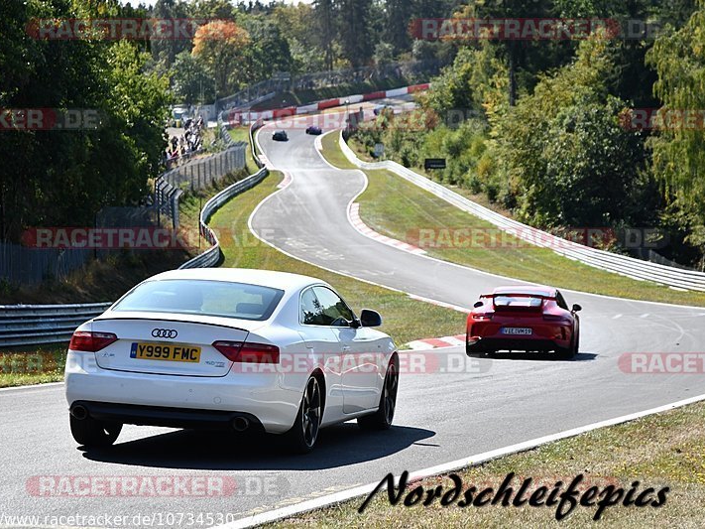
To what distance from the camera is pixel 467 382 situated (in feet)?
54.2

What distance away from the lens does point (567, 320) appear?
21.6m

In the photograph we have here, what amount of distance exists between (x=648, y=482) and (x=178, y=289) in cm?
406

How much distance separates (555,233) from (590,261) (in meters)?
10.2

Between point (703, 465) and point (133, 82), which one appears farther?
point (133, 82)

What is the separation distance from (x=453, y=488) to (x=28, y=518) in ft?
9.23

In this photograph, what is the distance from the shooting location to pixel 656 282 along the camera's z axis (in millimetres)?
47766

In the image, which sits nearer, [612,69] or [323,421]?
[323,421]

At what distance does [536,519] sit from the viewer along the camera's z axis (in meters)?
7.02

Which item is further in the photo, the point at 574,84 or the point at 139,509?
the point at 574,84

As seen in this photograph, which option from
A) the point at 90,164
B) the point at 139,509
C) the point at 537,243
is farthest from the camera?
the point at 537,243

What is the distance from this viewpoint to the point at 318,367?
9.92 metres

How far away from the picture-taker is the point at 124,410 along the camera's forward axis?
9.11m

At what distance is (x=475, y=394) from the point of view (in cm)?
1490

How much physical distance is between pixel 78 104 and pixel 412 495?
24.4 m

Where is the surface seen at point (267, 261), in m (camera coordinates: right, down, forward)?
(-3.58, -0.12, 49.97)

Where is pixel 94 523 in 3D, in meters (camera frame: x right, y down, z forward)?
(-1.44, 1.45, 6.65)

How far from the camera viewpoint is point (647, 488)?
7.99m

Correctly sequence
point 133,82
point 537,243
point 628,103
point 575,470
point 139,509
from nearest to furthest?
point 139,509 < point 575,470 < point 133,82 < point 537,243 < point 628,103

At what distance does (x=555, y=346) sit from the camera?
70.0 ft

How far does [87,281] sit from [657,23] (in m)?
44.8

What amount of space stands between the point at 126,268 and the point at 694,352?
22492 millimetres

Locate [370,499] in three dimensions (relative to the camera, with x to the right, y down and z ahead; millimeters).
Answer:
(112, 1474, 7465)
